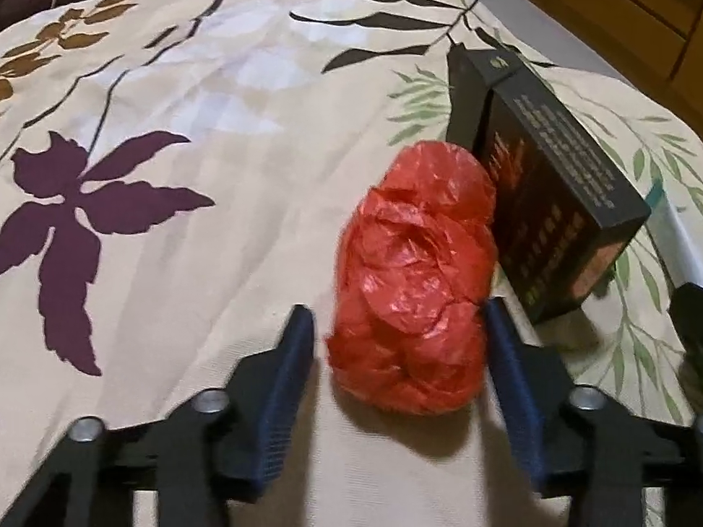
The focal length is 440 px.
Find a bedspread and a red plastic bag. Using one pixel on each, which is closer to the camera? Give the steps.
Bedspread: at (116, 67), depth ~ 22.4 cm
Red plastic bag: at (416, 284), depth ~ 10.6 cm
Comparison: 10.6 < 22.4
Closer to the camera: red plastic bag
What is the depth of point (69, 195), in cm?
15.8
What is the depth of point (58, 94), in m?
0.206
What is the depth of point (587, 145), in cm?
12.4
